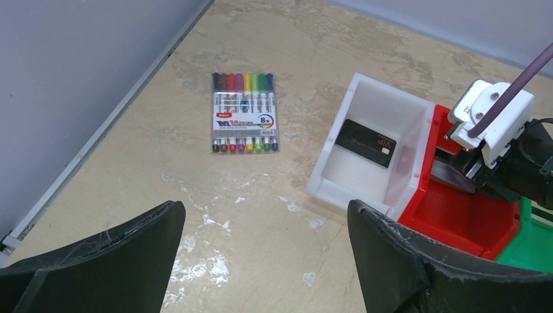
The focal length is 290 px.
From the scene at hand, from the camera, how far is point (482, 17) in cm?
55.9

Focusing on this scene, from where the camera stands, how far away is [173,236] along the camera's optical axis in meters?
0.133

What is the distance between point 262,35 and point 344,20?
0.571 feet

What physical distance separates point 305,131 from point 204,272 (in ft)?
0.803

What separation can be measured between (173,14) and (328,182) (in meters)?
0.432

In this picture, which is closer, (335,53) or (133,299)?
(133,299)

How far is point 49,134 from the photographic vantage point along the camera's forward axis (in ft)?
1.302

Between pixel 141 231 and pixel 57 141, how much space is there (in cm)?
40.7

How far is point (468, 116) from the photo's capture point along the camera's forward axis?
25.2 cm

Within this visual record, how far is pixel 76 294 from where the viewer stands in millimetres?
70

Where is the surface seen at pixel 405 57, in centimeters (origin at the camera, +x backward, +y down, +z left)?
(-55.6, -19.0, -24.6)

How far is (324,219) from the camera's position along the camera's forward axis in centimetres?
39.4

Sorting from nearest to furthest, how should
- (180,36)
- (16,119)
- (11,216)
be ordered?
(16,119) < (11,216) < (180,36)

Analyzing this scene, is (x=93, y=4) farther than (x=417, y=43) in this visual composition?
No

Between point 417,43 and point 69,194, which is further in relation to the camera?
point 417,43

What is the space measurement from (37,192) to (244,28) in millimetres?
422

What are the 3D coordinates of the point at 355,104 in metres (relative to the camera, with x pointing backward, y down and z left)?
(-0.456, -0.080, -0.122)

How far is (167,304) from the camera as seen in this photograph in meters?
0.332

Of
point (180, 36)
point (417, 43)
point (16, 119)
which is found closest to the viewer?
point (16, 119)

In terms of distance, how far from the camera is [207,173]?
410 millimetres

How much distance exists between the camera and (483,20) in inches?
22.14

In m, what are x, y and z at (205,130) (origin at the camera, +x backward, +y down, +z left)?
(-0.442, -0.039, 0.107)

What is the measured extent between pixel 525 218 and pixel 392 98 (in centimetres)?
21.5
